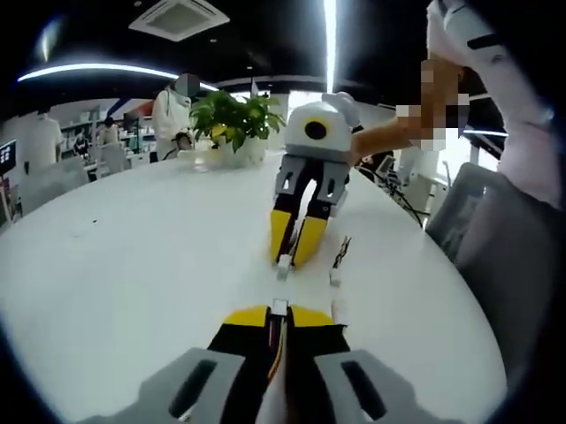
- Which sits closer to the camera, point (215, 325) or point (394, 170), in this frame? Format: JSON
- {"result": "point (215, 325)"}
- Tell me whether the white round table at (133, 265) is closer to the camera than the potted plant at (234, 118). Format: JSON
- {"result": true}
- From where this photo was taken, how far away is point (389, 116) (cm)? Format: JSON
- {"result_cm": 407.1}
- how far the white round table at (133, 265) from the potted plant at (234, 118)
Answer in cm. Format: JSON
- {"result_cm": 59.5}
- Of the two, point (147, 270) and point (263, 90), which one is farther back? Format: JSON
- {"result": "point (263, 90)"}
- Farther one, point (200, 274) or point (364, 243)? Format: JSON
- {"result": "point (364, 243)"}
- Compute the norm of the vector from point (394, 170) to point (263, 90). Answer in cm. Format: JSON
- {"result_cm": 418.6}
- Using depth, how far is point (364, 243) from point (389, 116) (cm)? Format: JSON
- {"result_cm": 570.3}
